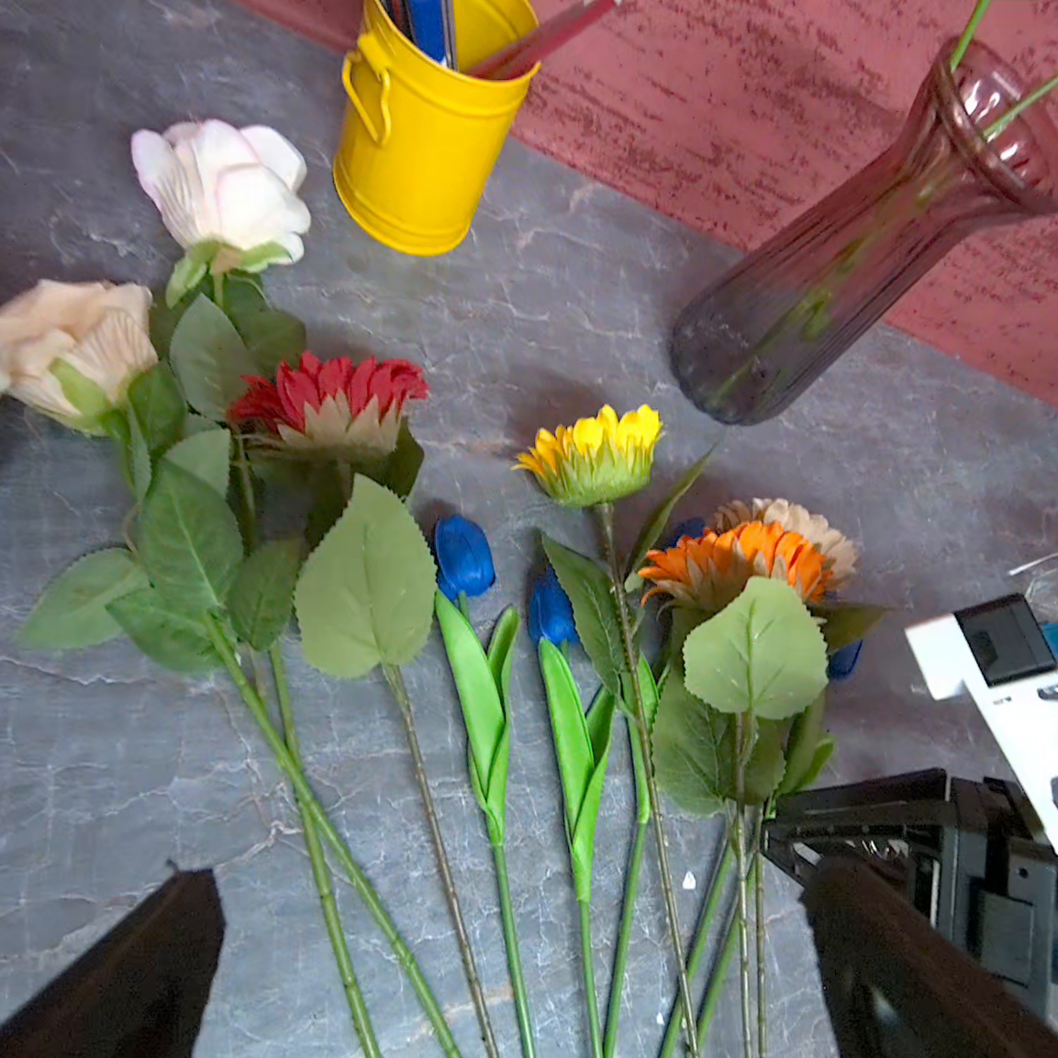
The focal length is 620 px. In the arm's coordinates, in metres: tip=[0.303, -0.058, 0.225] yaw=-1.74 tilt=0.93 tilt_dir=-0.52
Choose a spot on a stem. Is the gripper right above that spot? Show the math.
Stem: pixel (391, 671)
Where the gripper would land: (318, 841)
Offset right in the picture ≈ 0.024 m
Offset up in the picture ≈ 0.069 m
Picture right, in the arm's axes = (cos(yaw), sin(yaw)) = (cos(-1.74), sin(-1.74)) = (-0.168, -0.986)
Picture up, in the arm's axes = (-sin(yaw), cos(yaw)) = (0.986, -0.168)
Move = offset right × picture right + offset up × picture up = 0.024 × (-0.168, -0.986) + 0.069 × (0.986, -0.168) = (0.064, -0.035) m
New position = tip + move = (0.303, -0.058) + (0.064, -0.035) = (0.367, -0.093) m
Length of the move = √(0.064² + (-0.035)²) = 0.073 m
Lined up (within 0.02 m)? 0.073 ≥ 0.02, so no
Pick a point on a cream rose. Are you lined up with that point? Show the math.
Cream rose: pixel (61, 323)
Where the gripper would land: (318, 841)
Offset right in the picture ≈ -0.127 m
Offset up in the picture ≈ 0.182 m
Picture right, in the arm's axes = (cos(yaw), sin(yaw)) = (cos(-1.74), sin(-1.74)) = (-0.168, -0.986)
Picture up, in the arm's axes = (-sin(yaw), cos(yaw)) = (0.986, -0.168)
Move = offset right × picture right + offset up × picture up = -0.127 × (-0.168, -0.986) + 0.182 × (0.986, -0.168) = (0.201, 0.095) m
New position = tip + move = (0.303, -0.058) + (0.201, 0.095) = (0.504, 0.037) m
Length of the move = √(0.201² + 0.095²) = 0.222 m
Lined up (within 0.02 m)? 0.222 ≥ 0.02, so no
